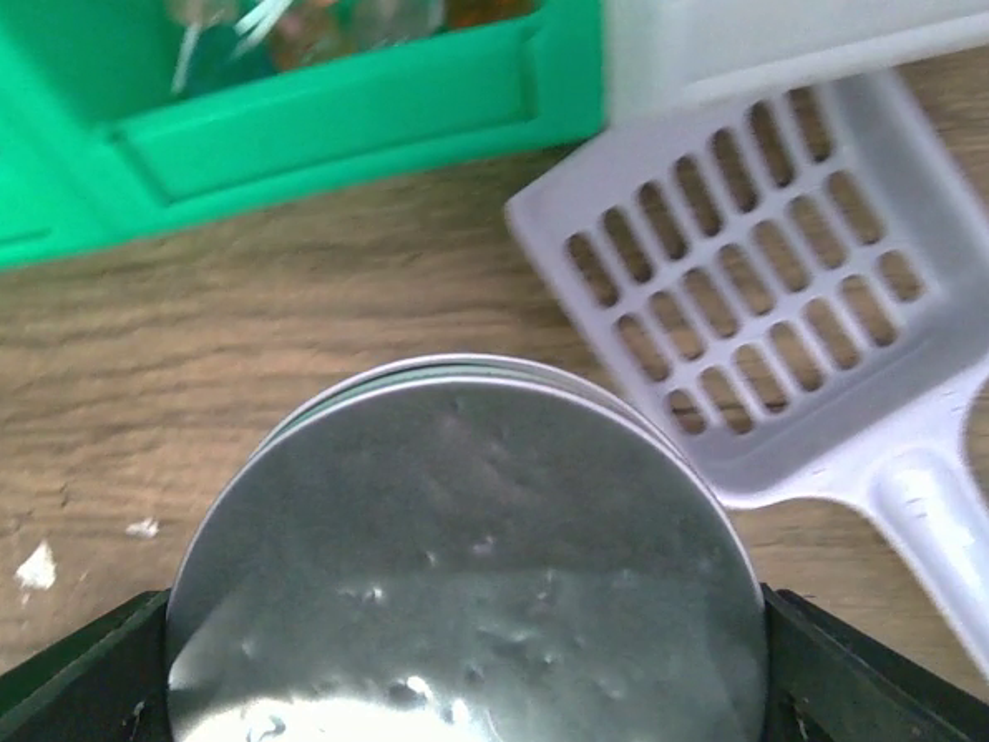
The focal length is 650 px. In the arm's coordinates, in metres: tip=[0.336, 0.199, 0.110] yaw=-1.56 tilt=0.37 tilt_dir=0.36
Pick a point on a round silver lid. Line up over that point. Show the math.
Round silver lid: at (463, 585)
Going straight down, the gripper lands at: (465, 632)
Offset right in the picture ≈ 0.002 m
Offset up in the picture ≈ 0.012 m
Picture right, in the arm's axes = (cos(yaw), sin(yaw)) = (cos(-1.56), sin(-1.56)) = (0.011, -1.000)
Picture up, in the arm's axes = (-sin(yaw), cos(yaw)) = (1.000, 0.011)
Move = offset right * picture right + offset up * picture up = 0.002 * (0.011, -1.000) + 0.012 * (1.000, 0.011) = (0.012, -0.002) m
Target = tip + move = (0.336, 0.199) + (0.012, -0.002) = (0.348, 0.197) m
Distance to move = sqrt(0.012^2 + (-0.002)^2) = 0.012 m
Lined up already (within 0.02 m)? 0.012 < 0.02, so yes
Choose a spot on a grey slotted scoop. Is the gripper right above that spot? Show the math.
Grey slotted scoop: at (792, 319)
Going straight down, the gripper lands at: (465, 632)
Offset right in the picture ≈ 0.077 m
Offset up in the picture ≈ 0.047 m
Picture right, in the arm's axes = (cos(yaw), sin(yaw)) = (cos(-1.56), sin(-1.56)) = (0.011, -1.000)
Picture up, in the arm's axes = (-sin(yaw), cos(yaw)) = (1.000, 0.011)
Move = offset right * picture right + offset up * picture up = 0.077 * (0.011, -1.000) + 0.047 * (1.000, 0.011) = (0.048, -0.076) m
Target = tip + move = (0.336, 0.199) + (0.048, -0.076) = (0.384, 0.123) m
Distance to move = sqrt(0.048^2 + (-0.076)^2) = 0.090 m
Lined up (within 0.02 m)? 0.090 >= 0.02, so no
